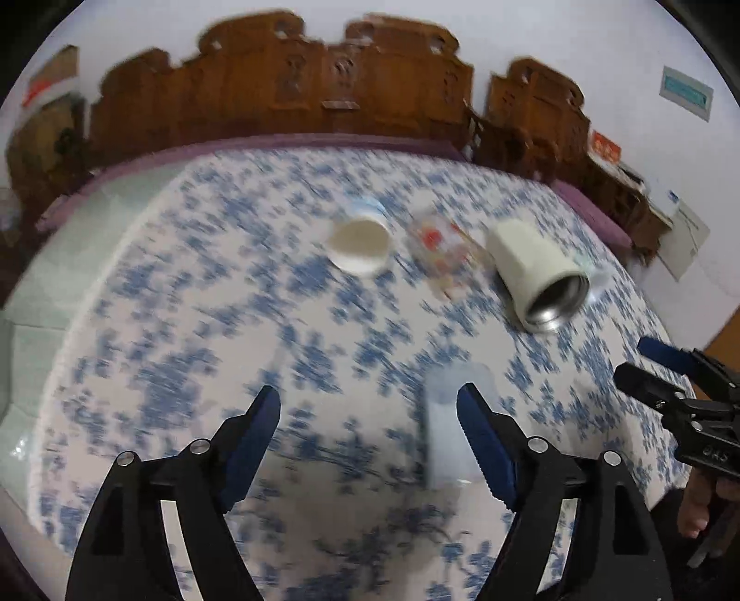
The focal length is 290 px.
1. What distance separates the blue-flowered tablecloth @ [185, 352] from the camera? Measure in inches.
Roughly 8.8 inches.
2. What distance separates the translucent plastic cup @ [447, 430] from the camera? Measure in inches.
Roughly 8.2 inches.
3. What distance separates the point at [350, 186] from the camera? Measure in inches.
Roughly 18.2 inches.
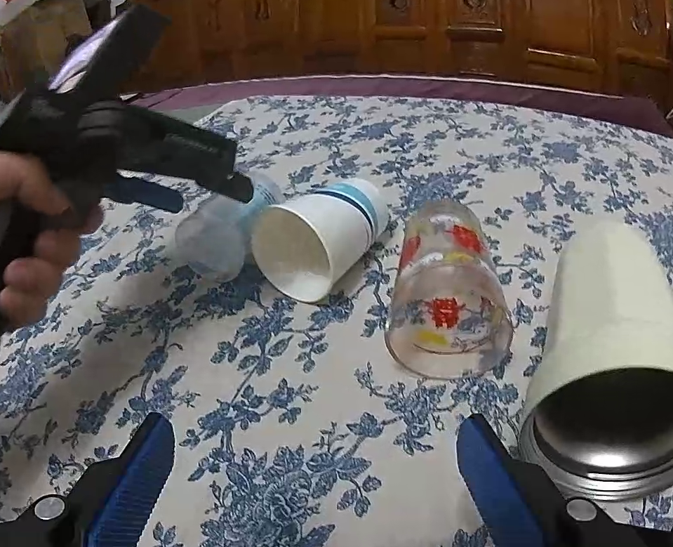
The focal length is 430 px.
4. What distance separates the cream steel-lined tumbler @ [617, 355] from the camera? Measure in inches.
Roughly 4.9 inches.
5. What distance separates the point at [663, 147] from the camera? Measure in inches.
Roughly 17.7 inches.
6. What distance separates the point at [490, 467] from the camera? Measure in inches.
Roughly 3.8 inches.
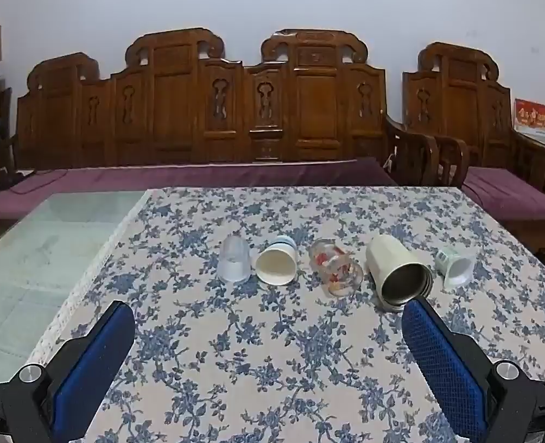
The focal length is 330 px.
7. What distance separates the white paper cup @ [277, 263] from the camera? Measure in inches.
Roughly 22.4 inches.
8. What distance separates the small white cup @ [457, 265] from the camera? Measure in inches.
Roughly 21.1 inches.
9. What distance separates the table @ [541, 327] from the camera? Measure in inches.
Roughly 16.5 inches.
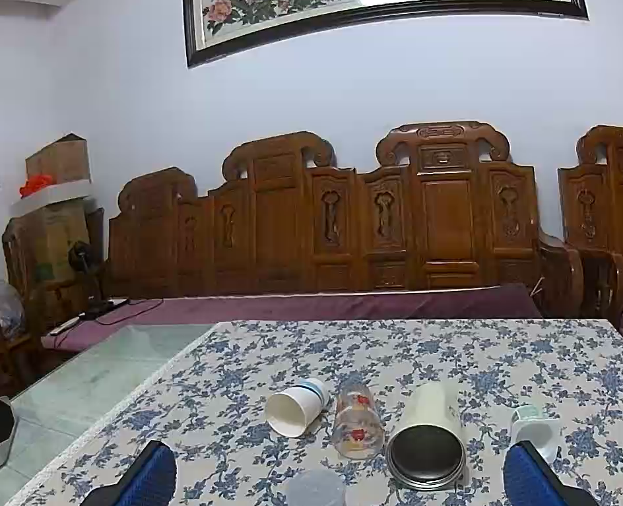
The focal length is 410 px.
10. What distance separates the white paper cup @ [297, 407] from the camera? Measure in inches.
Roughly 20.9 inches.
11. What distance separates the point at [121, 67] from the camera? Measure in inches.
Roughly 79.2 inches.
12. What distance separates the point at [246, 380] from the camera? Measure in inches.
Roughly 28.6 inches.
